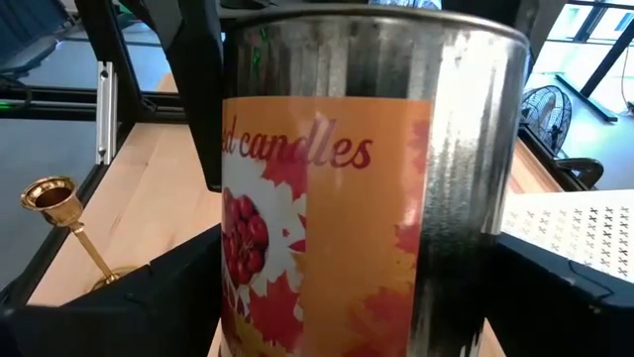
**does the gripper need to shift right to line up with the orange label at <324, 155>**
No

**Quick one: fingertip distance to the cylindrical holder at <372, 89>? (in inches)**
2.5

